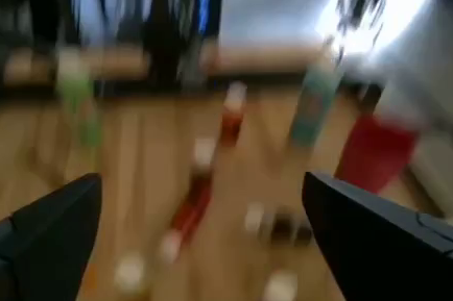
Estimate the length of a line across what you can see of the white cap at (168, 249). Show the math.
Physical span ≈ 4.2 cm
Edges: (166, 261), (174, 230)
Span in the image = √((174 - 166)² + (261 - 230)²) = 32 px
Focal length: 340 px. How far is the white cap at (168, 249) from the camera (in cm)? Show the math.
Distance from the camera = focal length × physical span / span in the image = 340 × 4.2 / 32 = 44.6 cm
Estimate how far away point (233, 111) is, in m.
0.54
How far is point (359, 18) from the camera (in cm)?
223.7
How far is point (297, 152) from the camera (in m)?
0.56
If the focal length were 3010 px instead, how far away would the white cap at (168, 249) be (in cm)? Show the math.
Distance from the camera = focal length × physical span / span in the image = 3010 × 4.2 / 32 = 395.1 cm
